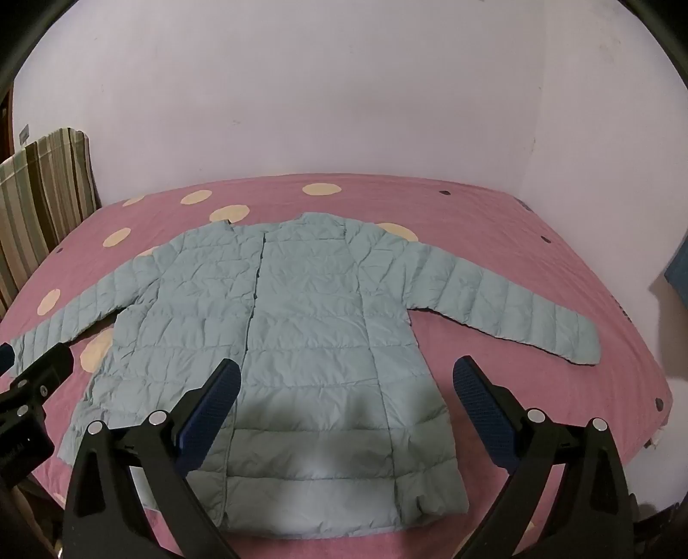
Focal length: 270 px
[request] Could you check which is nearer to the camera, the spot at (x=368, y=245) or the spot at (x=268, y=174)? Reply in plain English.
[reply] Looking at the spot at (x=368, y=245) and the spot at (x=268, y=174), what sits nearer the lens is the spot at (x=368, y=245).
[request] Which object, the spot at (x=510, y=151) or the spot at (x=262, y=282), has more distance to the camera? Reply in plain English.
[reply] Of the two, the spot at (x=510, y=151) and the spot at (x=262, y=282), the farther is the spot at (x=510, y=151).
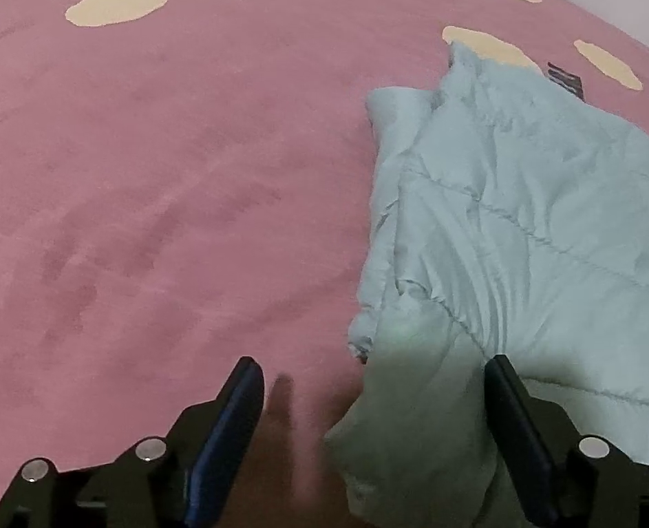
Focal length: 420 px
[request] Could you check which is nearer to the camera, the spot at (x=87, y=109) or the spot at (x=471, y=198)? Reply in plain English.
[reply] Looking at the spot at (x=87, y=109) and the spot at (x=471, y=198), what sits nearer the lens is the spot at (x=471, y=198).
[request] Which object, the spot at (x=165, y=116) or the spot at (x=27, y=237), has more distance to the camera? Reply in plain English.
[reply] Of the two, the spot at (x=165, y=116) and the spot at (x=27, y=237), the farther is the spot at (x=165, y=116).
